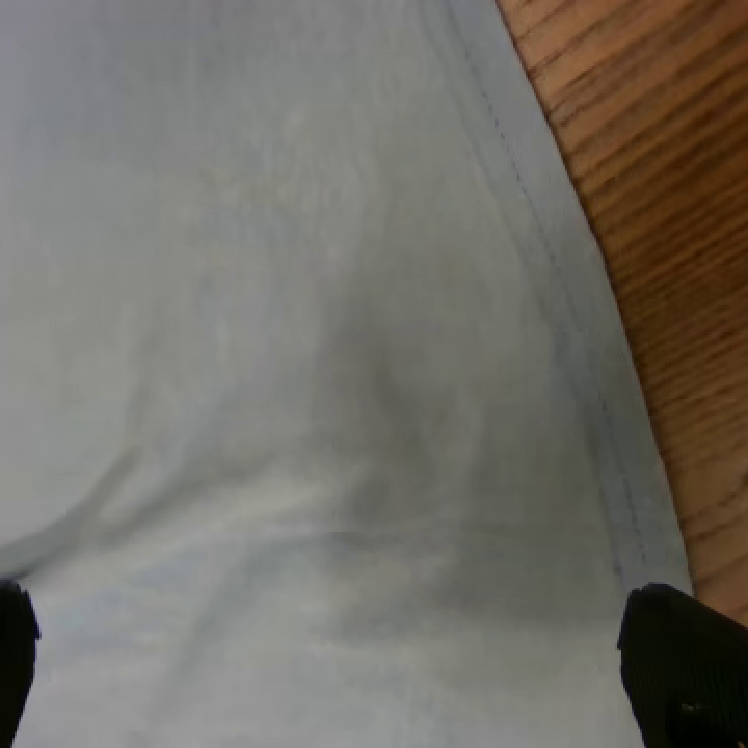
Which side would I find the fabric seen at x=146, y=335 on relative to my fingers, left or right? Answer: To grasp the fabric seen at x=146, y=335, the jaws have to slide left.
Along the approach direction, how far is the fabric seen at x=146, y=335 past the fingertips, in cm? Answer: For the fingertips to be even with the fabric seen at x=146, y=335, the arm must advance 11.1 centimetres.
